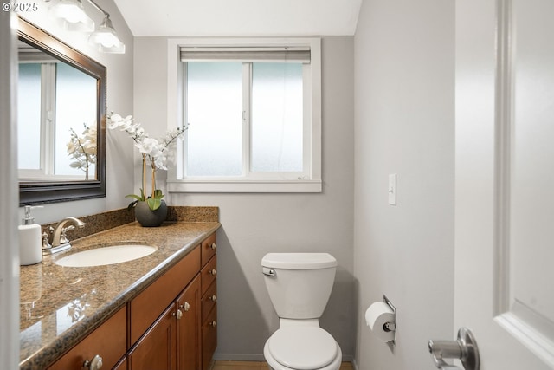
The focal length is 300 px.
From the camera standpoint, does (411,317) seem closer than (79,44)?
Yes

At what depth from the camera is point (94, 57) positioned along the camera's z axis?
164 cm

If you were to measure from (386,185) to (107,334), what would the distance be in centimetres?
116

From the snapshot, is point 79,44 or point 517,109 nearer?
point 517,109

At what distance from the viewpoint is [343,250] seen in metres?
2.04

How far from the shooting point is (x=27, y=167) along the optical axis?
122cm

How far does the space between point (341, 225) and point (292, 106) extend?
916 millimetres

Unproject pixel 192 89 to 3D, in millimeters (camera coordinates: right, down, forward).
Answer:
(-619, -698, 2176)

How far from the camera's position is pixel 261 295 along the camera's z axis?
206 cm

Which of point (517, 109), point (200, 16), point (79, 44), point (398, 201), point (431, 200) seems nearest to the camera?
point (517, 109)

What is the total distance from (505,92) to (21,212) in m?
1.62

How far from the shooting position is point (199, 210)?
6.69ft

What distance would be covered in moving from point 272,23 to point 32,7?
1.27 m

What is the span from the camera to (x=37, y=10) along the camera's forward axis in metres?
1.26

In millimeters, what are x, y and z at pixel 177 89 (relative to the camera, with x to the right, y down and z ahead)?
(-685, -658, 2051)

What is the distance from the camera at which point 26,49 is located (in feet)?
4.01

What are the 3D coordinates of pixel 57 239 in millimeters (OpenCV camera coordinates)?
(-944, 235, 1276)

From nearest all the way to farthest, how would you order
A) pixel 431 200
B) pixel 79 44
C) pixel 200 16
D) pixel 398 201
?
pixel 431 200 → pixel 398 201 → pixel 79 44 → pixel 200 16

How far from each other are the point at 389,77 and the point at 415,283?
85 cm

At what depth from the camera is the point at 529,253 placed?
0.37 metres

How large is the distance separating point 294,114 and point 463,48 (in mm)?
1658

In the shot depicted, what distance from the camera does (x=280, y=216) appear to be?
6.72 ft
